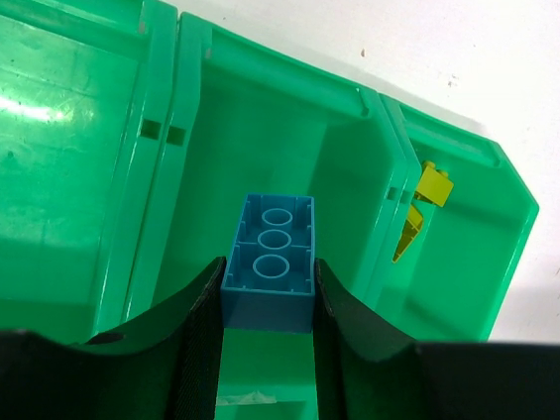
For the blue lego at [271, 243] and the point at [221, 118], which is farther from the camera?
The point at [221, 118]
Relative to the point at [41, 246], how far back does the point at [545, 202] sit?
Approx. 16.3 centimeters
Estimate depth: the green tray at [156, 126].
Approx. 14.8 centimeters
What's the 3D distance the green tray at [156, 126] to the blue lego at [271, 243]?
Approx. 6.2 centimeters
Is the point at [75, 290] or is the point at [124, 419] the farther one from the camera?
The point at [75, 290]
